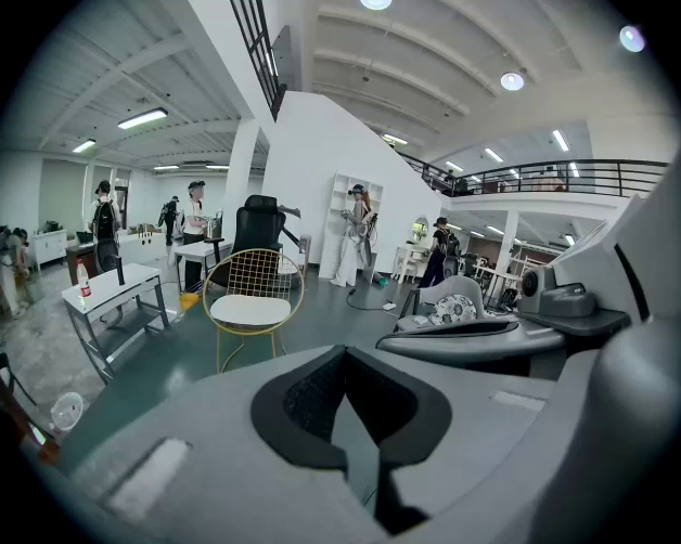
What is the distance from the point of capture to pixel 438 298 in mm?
1062

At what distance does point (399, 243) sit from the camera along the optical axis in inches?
136.70

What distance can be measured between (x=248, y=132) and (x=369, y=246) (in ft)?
7.874

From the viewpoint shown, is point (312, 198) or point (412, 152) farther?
point (412, 152)

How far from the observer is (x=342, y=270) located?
8.220ft

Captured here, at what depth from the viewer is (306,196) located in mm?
2860

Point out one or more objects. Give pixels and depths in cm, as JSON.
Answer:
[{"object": "cushion", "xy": [251, 311], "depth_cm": 74.2}]

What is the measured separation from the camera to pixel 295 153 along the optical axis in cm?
258.9

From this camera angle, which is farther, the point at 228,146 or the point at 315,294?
the point at 228,146

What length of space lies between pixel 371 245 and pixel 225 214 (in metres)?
2.198

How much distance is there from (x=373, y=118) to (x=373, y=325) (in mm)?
7037

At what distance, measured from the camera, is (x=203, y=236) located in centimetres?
181.1

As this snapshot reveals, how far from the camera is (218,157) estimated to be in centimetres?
335.2

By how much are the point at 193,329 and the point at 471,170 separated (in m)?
9.013

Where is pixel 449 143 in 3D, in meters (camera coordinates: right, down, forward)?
(4.430, -5.230, 4.922)

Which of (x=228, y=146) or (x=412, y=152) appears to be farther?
(x=412, y=152)

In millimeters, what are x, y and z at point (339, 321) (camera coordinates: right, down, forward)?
(-6, 504, 1636)

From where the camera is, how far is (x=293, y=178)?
2721mm
